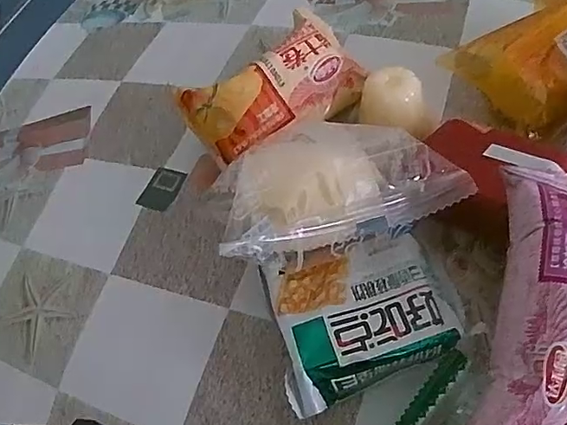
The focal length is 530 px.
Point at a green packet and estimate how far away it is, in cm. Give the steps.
Position in the image: (366, 312)
Endpoints: (284, 341), (453, 292)
Apparent size = √((453 − 284)² + (341 − 292)²) = 176 px
Physical size ≈ 6.5 cm
Distance from the camera = focal length × physical size ÷ apparent size = 530 × 6.5 ÷ 176 = 19.6 cm
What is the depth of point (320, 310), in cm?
19.3
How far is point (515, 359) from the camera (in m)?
0.157
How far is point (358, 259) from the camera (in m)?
0.202
